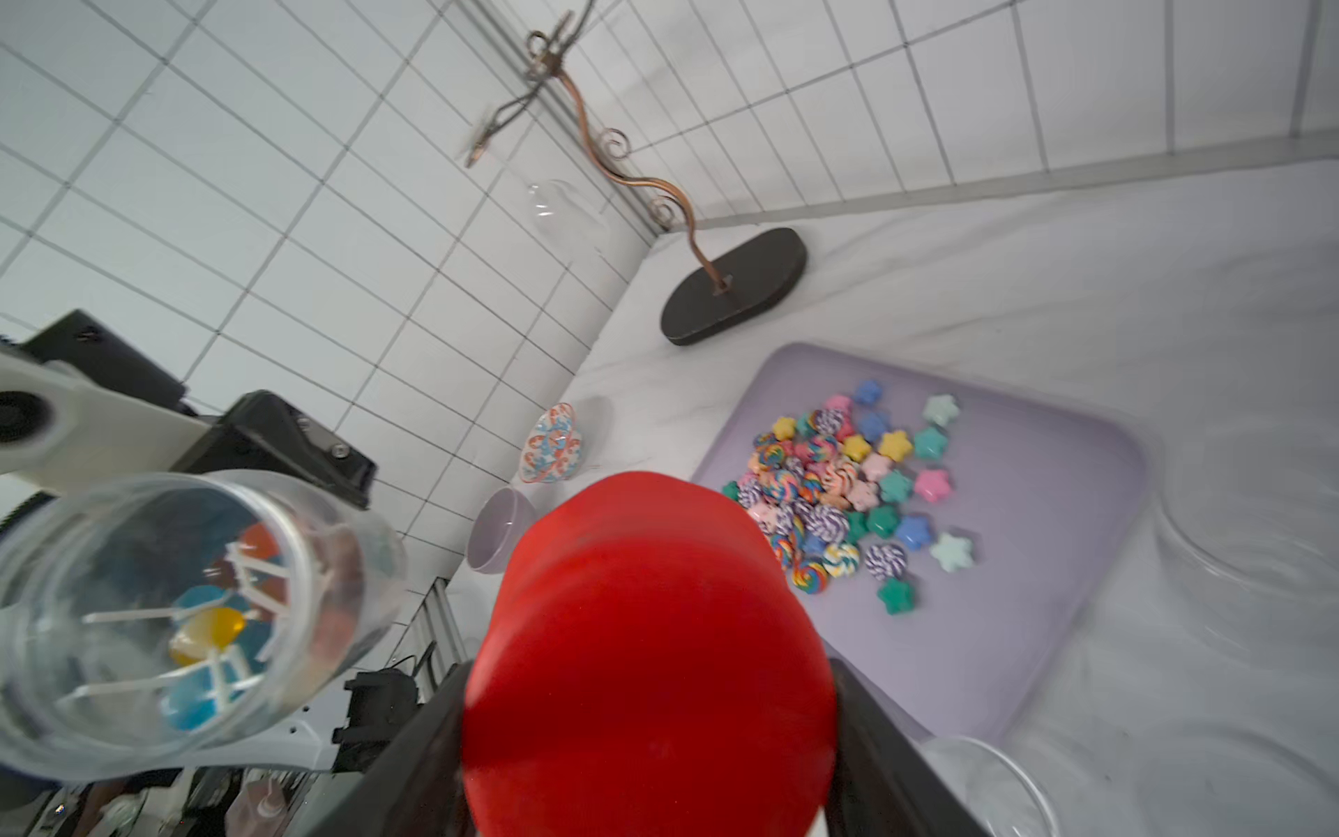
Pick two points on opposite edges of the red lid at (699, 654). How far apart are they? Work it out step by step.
Actual size ≈ 5.4 cm
Opposite edges: (479, 654), (823, 654)
Apparent size = 823 - 479 = 344 px
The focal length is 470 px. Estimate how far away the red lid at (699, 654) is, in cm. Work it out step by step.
Distance from the camera = focal length * actual size / apparent size = 470 * 5.4 / 344 = 7.4 cm
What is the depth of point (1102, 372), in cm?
31.2
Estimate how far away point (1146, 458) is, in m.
0.28
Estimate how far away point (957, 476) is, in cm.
33.9
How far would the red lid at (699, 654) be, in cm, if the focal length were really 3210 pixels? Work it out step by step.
Distance from the camera = focal length * actual size / apparent size = 3210 * 5.4 / 344 = 50.4 cm
